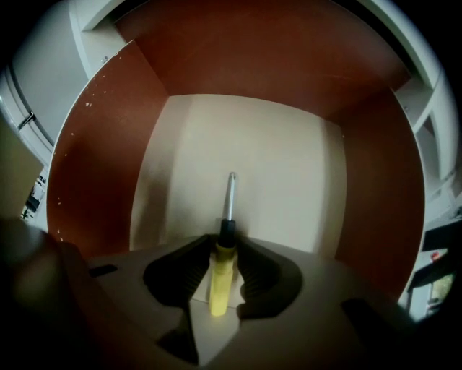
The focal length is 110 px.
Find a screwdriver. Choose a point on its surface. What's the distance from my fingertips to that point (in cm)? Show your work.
Where the fingertips would meet: pixel (220, 236), depth ≈ 10.7 cm
Screwdriver: pixel (219, 278), depth ≈ 9.3 cm
Ahead = object depth − fingertip depth = 9.3 − 10.7 = -1.4 cm
Right of the fingertips ≈ -0.1 cm
Down from the fingertips ≈ 4.4 cm
Total distance = √(ahead² + right² + down²) = √((-1.4)² + (-0.1)² + 4.4²) = 4.6 cm
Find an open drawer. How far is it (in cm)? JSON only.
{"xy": [275, 159], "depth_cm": 11.3}
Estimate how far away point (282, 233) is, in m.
0.103
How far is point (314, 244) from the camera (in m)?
0.098
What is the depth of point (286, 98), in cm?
11.1
